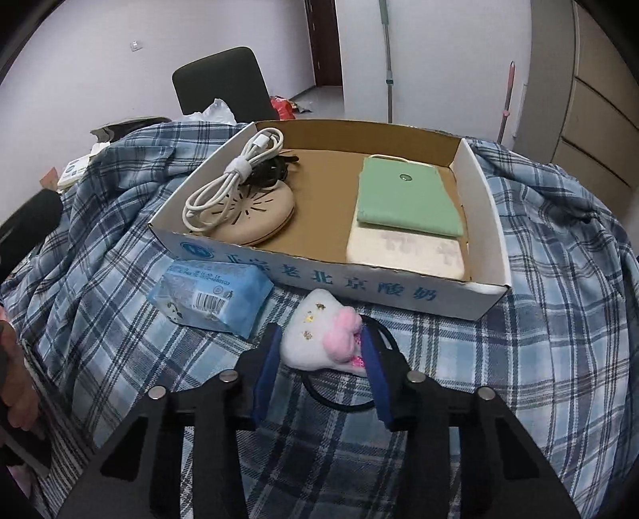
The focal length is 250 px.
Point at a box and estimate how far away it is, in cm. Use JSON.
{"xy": [336, 166], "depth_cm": 23.4}
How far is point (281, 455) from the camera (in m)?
0.096
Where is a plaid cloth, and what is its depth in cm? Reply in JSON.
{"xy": [316, 464], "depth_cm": 9.2}
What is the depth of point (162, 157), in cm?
23.7
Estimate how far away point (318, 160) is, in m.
0.245
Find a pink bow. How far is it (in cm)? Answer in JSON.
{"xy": [338, 341], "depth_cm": 10.9}
